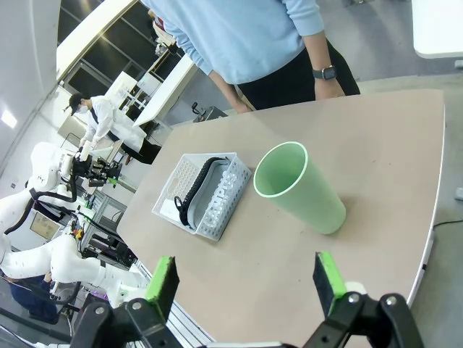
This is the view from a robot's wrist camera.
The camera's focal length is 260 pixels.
What's the grasp width for the cup, in centimeters? A rough figure will do. Say it as you would aloud.
Answer: Seven centimetres
How far does the camera sit from the pouch, in centimeters? A rough figure will do. Say it as you would aloud.
Answer: Fifty-nine centimetres
Which is at less depth: the basket or the cup?
Answer: The cup
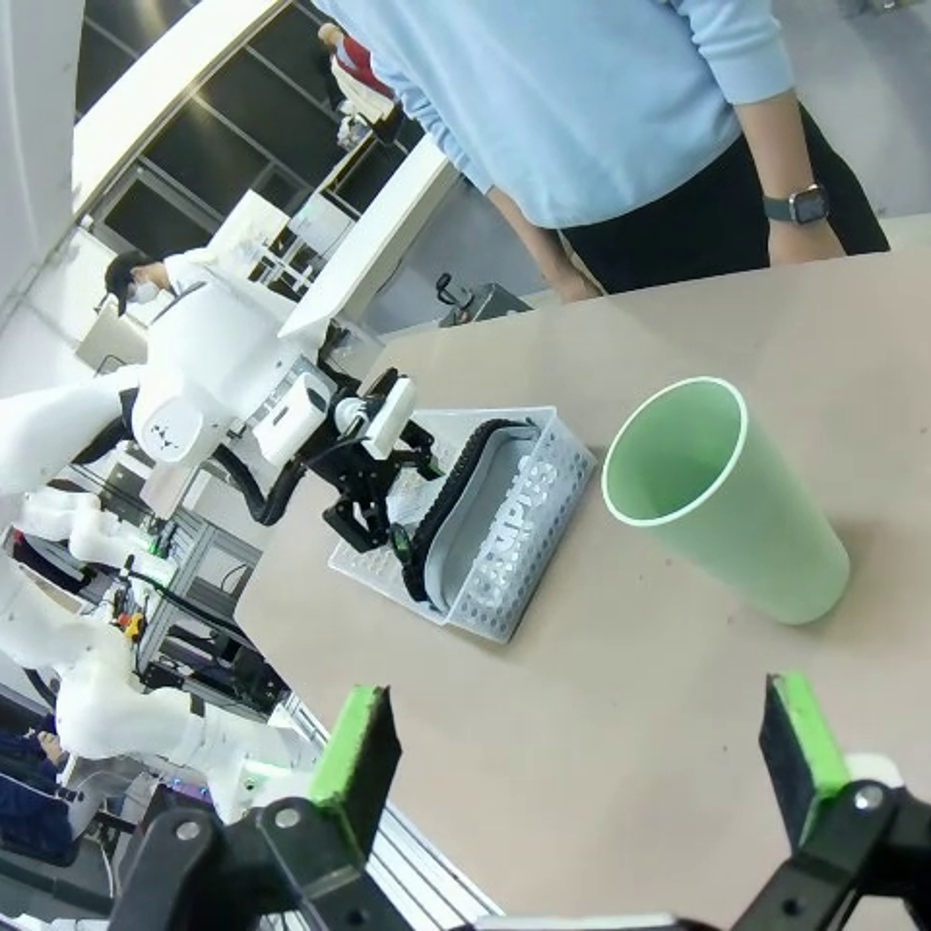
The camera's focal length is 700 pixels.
What's the grasp width for the green cup, in centimeters? A rough figure will do. Say it as you would aloud.
Answer: Seven centimetres
How far does the camera sit from the green cup, in centimeters? A rough figure will do. Say it as you would aloud.
Answer: Thirty-three centimetres
